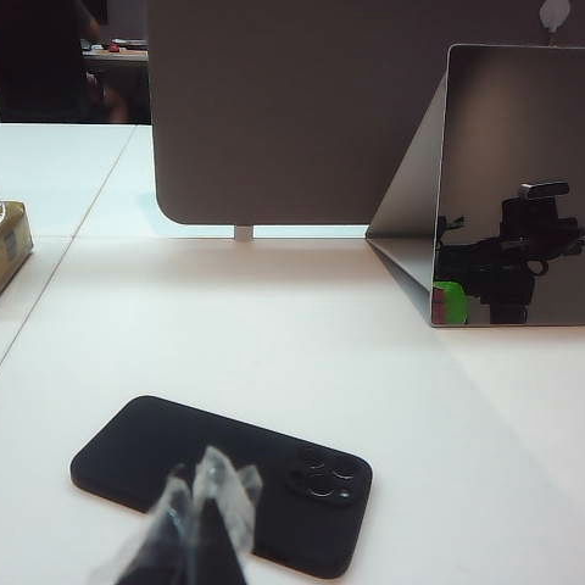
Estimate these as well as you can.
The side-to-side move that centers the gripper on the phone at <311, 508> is 4.2 cm right.
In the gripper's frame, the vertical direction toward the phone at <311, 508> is down.
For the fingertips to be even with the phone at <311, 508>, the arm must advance 13.5 cm.
